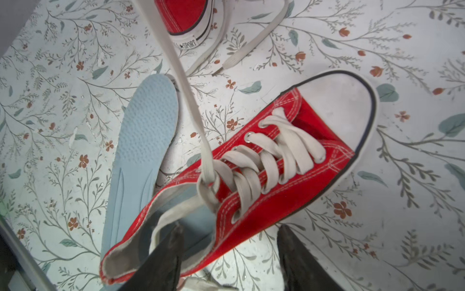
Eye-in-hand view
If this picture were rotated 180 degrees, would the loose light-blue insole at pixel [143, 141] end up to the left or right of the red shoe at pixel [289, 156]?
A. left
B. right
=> B
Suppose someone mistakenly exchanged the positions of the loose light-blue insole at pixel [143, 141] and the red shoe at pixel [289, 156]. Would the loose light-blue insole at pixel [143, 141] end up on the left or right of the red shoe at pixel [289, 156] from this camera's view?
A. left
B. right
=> B
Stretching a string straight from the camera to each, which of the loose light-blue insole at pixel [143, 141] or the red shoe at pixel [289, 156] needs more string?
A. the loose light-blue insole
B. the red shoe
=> A
